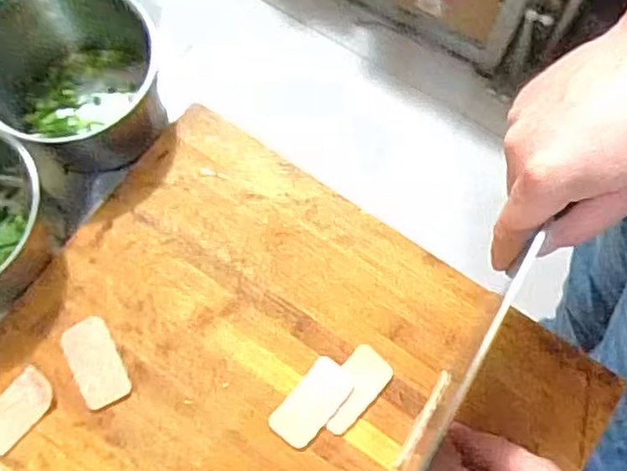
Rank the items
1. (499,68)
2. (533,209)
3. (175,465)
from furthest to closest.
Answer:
(499,68) > (175,465) > (533,209)

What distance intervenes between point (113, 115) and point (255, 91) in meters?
1.244

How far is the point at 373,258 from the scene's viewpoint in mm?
476

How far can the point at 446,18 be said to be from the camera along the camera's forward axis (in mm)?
1429

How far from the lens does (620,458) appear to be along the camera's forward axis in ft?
1.934

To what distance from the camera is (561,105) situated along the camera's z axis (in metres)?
0.315

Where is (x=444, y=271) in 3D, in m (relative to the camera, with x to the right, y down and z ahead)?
(0.099, 0.027, 0.471)

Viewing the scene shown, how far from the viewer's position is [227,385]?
1.471ft

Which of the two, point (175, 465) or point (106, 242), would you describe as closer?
point (175, 465)

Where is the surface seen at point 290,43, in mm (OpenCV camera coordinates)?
(-58, -490, 1629)

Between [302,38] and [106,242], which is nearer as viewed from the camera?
[106,242]

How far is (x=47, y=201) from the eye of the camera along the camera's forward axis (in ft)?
1.677

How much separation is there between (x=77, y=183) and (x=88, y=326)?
0.417 ft

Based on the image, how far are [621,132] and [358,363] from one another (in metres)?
0.239

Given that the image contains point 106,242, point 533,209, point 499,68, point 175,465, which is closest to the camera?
point 533,209

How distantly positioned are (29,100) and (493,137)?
1256 millimetres

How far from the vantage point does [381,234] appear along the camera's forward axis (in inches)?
18.94

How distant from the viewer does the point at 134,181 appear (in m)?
0.494

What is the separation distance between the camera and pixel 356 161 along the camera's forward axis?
1.862m

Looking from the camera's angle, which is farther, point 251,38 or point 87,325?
point 251,38

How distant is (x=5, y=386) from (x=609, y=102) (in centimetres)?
42.2

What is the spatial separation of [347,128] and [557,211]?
151.4cm

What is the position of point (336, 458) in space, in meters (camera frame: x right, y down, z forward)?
(0.016, 0.155, 0.432)
